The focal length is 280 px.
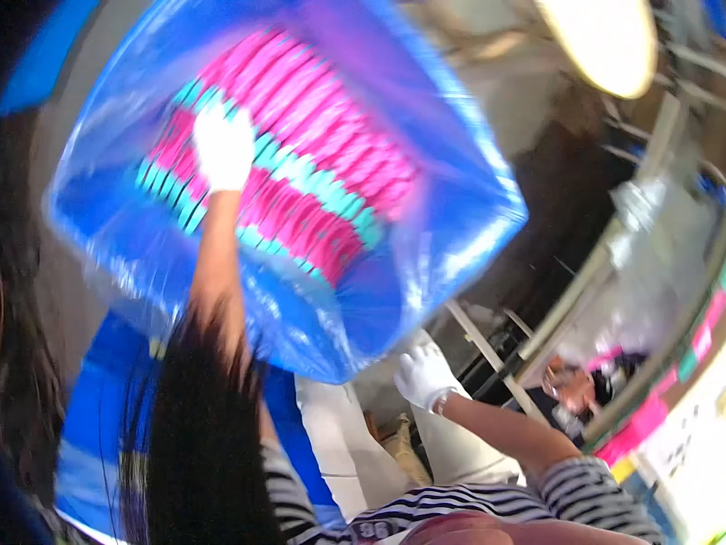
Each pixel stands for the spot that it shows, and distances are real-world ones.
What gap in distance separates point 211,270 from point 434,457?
51.5 cm

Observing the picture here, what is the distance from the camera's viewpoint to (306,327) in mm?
578

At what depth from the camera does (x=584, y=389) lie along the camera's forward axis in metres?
0.490

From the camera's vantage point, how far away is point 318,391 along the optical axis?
52.6cm

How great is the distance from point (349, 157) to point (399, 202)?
159 mm

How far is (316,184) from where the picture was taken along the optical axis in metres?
0.604

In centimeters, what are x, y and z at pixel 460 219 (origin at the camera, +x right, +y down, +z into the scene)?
(18.5, -10.3, 51.1)

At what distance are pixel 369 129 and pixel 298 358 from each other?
19.96 inches

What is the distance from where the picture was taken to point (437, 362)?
1.655ft

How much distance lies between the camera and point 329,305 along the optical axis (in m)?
0.597

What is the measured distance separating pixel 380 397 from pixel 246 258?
1.058 m

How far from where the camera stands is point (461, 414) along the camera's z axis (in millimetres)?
392

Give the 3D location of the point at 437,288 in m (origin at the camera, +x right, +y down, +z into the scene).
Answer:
(0.136, 0.030, 0.504)

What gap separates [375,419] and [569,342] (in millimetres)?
1147

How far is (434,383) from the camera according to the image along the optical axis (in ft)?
1.560

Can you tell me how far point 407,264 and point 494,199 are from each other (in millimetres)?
208

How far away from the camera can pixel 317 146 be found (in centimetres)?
55.0

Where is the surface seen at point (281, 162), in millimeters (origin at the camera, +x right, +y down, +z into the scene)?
(-177, -231, 547)
